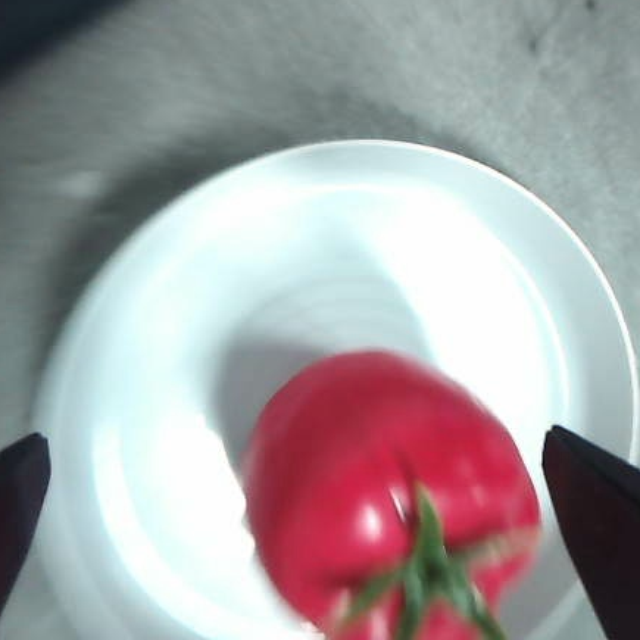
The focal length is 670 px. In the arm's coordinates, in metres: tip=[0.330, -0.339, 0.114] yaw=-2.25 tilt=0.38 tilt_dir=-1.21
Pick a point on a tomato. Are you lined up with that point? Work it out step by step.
Tomato: pixel (392, 493)
Going straight down, the gripper lands at: (248, 374)
Gap right in the picture ≈ 0.023 m
Gap up in the picture ≈ -0.015 m
Picture right, in the arm's axes = (cos(yaw), sin(yaw)) = (cos(-2.25), sin(-2.25)) = (-0.628, -0.778)
Picture up, in the arm's axes = (-sin(yaw), cos(yaw)) = (0.778, -0.628)
Move = gap right * picture right + gap up * picture up = 0.023 * (-0.628, -0.778) + (-0.015) * (0.778, -0.628) = (-0.026, -0.008) m
Target = tip + move = (0.330, -0.339) + (-0.026, -0.008) = (0.304, -0.347) m
Distance to move = sqrt((-0.026)^2 + (-0.008)^2) = 0.027 m
Lined up (within 0.02 m)? 0.027 >= 0.02, so no
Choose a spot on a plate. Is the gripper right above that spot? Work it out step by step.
Plate: pixel (187, 228)
Going straight down, the gripper lands at: (248, 374)
Gap right in the picture ≈ -0.019 m
Gap up in the picture ≈ 0.044 m
Picture right, in the arm's axes = (cos(yaw), sin(yaw)) = (cos(-2.25), sin(-2.25)) = (-0.628, -0.778)
Picture up, in the arm's axes = (-sin(yaw), cos(yaw)) = (0.778, -0.628)
Move = gap right * picture right + gap up * picture up = -0.019 * (-0.628, -0.778) + 0.044 * (0.778, -0.628) = (0.046, -0.013) m
Target = tip + move = (0.330, -0.339) + (0.046, -0.013) = (0.376, -0.352) m
Distance to move = sqrt(0.046^2 + (-0.013)^2) = 0.048 m
Lined up (within 0.02 m)? 0.048 >= 0.02, so no
